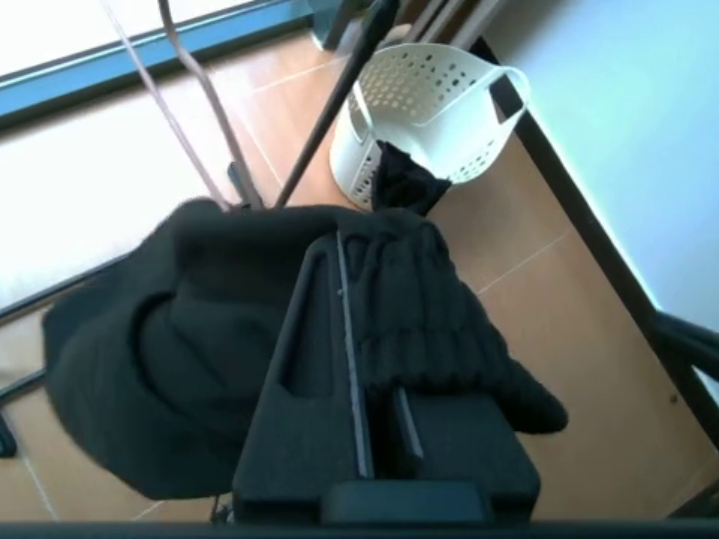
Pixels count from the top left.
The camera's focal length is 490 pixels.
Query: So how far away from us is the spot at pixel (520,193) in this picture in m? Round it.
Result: 1.6 m
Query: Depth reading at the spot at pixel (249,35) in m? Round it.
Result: 1.4 m
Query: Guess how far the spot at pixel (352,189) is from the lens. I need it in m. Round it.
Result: 1.3 m
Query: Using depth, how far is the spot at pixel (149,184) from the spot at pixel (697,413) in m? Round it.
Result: 1.8 m
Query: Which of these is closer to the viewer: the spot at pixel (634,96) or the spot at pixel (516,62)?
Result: The spot at pixel (634,96)
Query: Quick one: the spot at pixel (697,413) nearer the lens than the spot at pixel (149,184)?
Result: No
